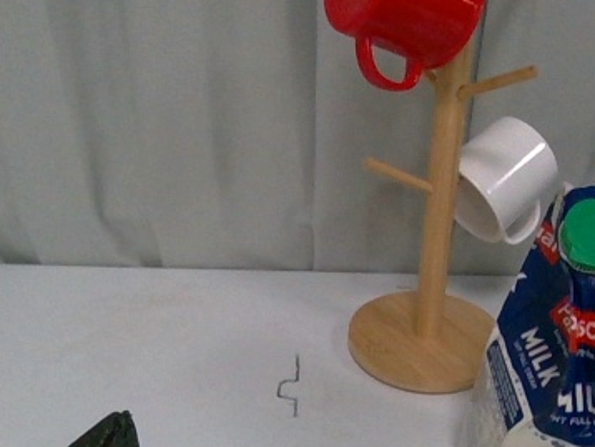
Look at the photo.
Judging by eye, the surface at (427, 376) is 47cm from the camera.
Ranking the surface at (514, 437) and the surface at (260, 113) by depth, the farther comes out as the surface at (260, 113).
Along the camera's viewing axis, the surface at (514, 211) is 47cm out.
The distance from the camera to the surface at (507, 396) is 33cm.
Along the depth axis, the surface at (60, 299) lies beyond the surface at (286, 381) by 10cm.
